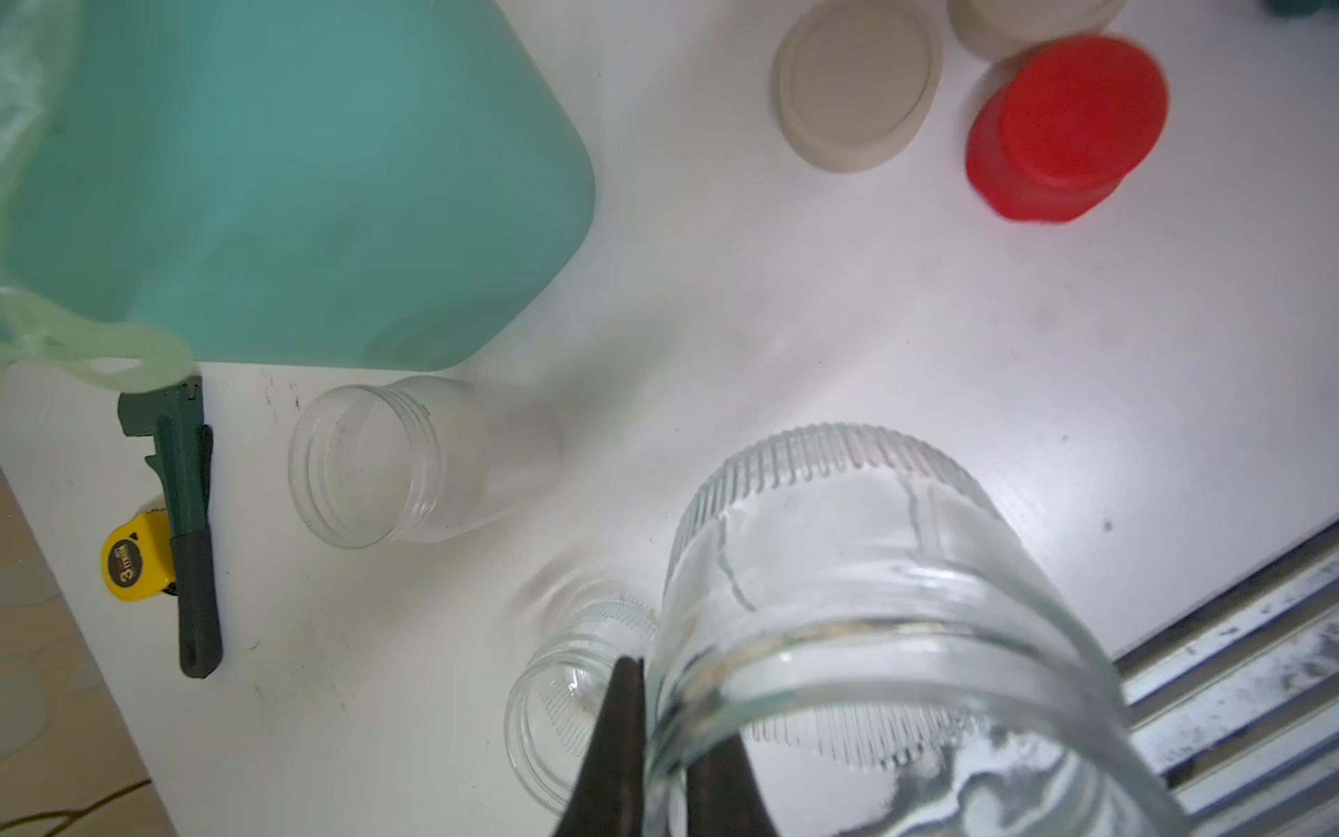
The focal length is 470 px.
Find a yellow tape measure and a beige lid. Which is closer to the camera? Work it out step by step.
Yellow tape measure: pixel (137, 570), depth: about 36.1 cm
Beige lid: pixel (862, 54), depth: about 24.6 cm
Depths: 24.6 < 36.1
Answer: beige lid
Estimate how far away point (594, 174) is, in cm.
28.6
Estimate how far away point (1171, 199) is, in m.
0.22
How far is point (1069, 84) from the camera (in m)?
0.20
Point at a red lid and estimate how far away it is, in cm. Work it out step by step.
Location: (1085, 100)
Edge pixels: (1030, 60), (1135, 165)
Apparent size = sqrt((1135 - 1030)^2 + (165 - 60)^2) = 148 px
True size: about 6.2 cm
Depth = focal length * true size / apparent size = 470 * 6.2 / 148 = 19.7 cm
